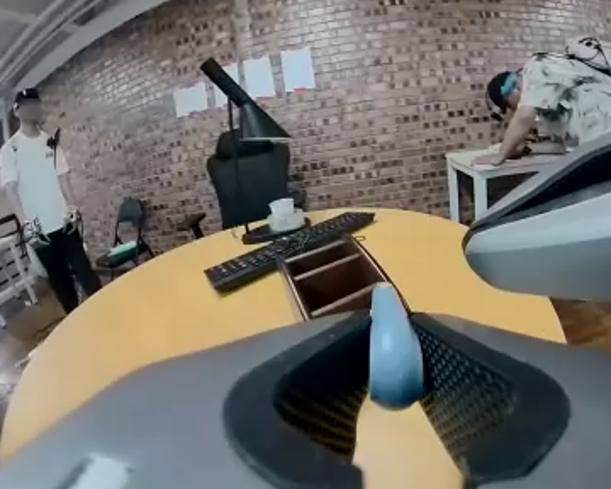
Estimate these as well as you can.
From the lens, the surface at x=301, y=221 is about 0.82 m away.
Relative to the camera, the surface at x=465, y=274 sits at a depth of 0.39 m.
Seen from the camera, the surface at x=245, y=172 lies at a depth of 1.59 m.
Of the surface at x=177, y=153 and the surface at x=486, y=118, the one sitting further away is the surface at x=177, y=153.
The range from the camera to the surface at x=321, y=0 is 1.33 m.
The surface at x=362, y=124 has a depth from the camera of 1.65 m.
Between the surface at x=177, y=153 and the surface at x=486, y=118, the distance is 2.50 m.
